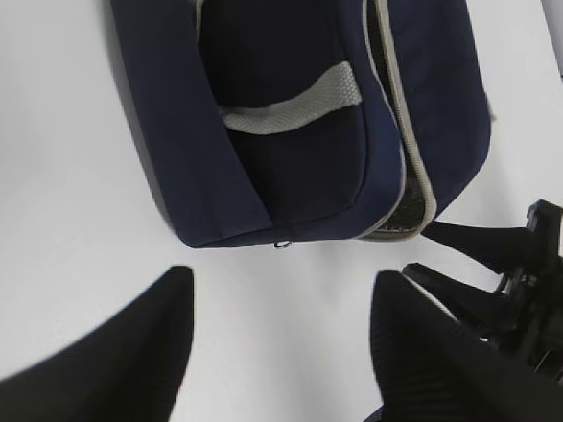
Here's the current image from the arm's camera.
Prompt: The surface at (318, 366) vs the grey strap handle at pixel (290, 105): is the first one farther from the camera?
Response: yes

Prompt: Less than 20in between the lens and the surface at (98, 244)?
Response: yes

Prompt: Find how much deeper the surface at (315, 175) is than the surface at (60, 369) in this image. Roughly is fine. Answer in a sentence.
Response: The distance from the camera to the surface at (315, 175) exceeds that to the surface at (60, 369) by 7in.

Prompt: From where the camera sits, does the surface at (60, 84) lie nearer than the surface at (377, 20)?
Response: no

